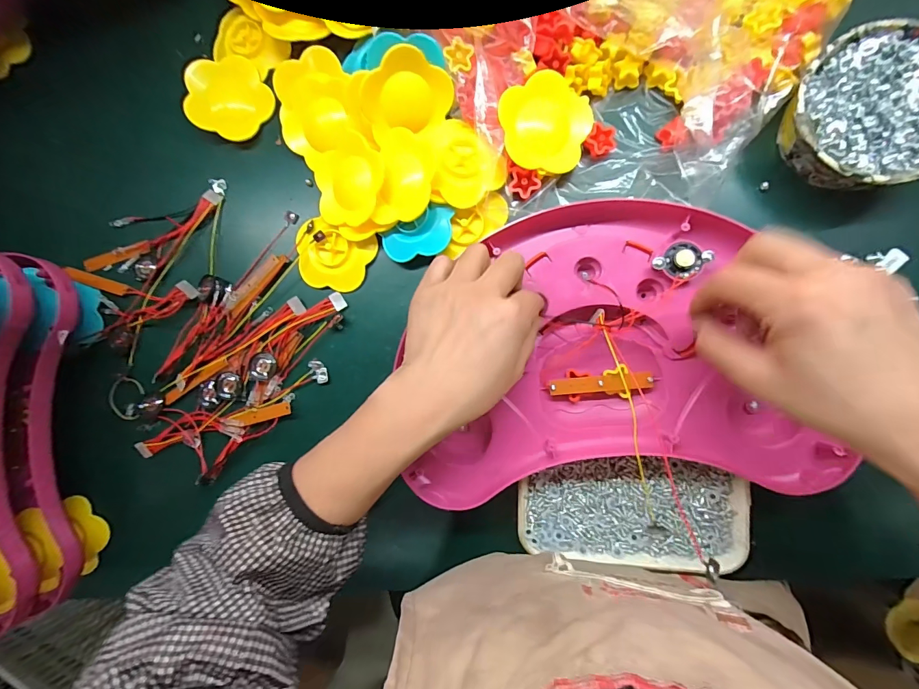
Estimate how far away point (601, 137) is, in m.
0.336
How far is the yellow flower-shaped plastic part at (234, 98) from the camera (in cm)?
38.2
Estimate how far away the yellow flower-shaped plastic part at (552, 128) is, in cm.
33.5
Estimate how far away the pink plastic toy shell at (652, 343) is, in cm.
31.7
